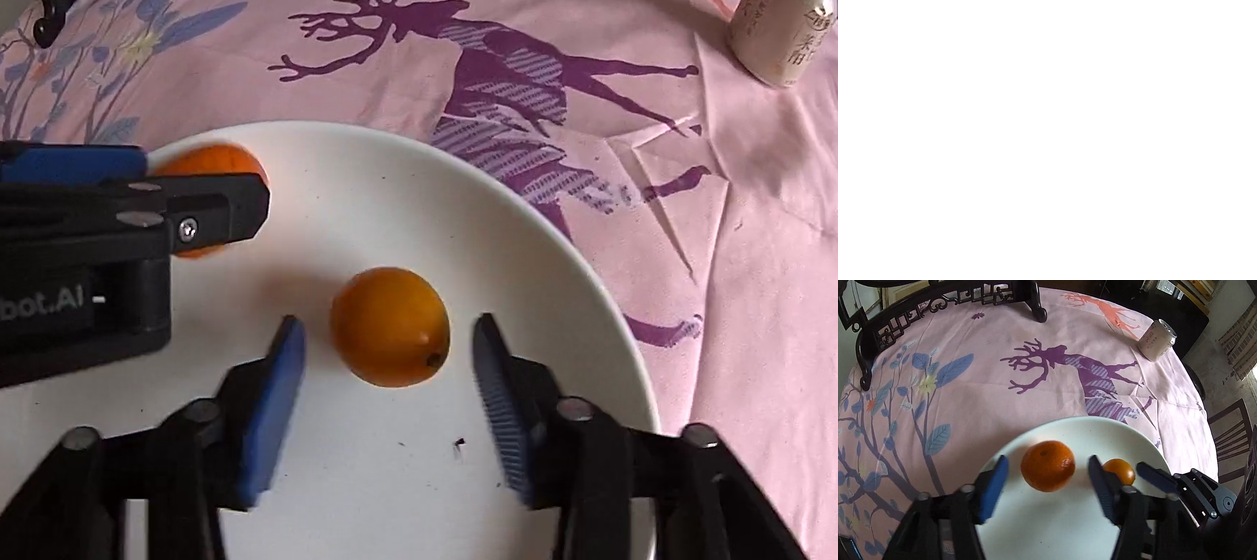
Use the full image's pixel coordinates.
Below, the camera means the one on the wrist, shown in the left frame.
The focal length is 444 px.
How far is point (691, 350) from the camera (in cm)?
13.7
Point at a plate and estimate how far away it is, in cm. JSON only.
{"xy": [369, 537], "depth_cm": 11.6}
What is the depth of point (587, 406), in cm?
7.5
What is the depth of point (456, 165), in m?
0.148
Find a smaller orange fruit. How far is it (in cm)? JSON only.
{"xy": [392, 326], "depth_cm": 11.2}
